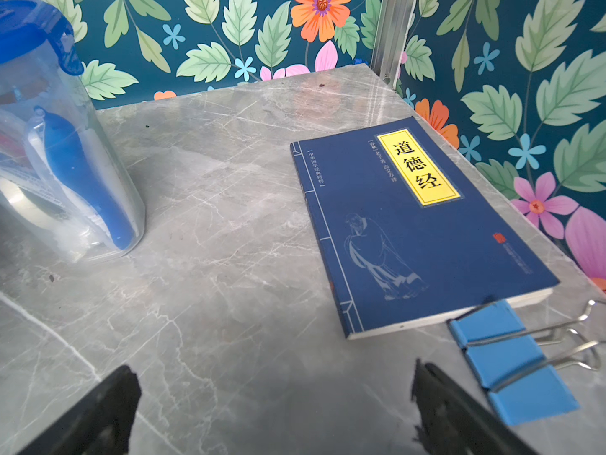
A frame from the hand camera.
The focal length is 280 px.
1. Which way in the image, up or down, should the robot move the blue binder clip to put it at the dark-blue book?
up
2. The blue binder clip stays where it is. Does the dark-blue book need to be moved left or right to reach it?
right
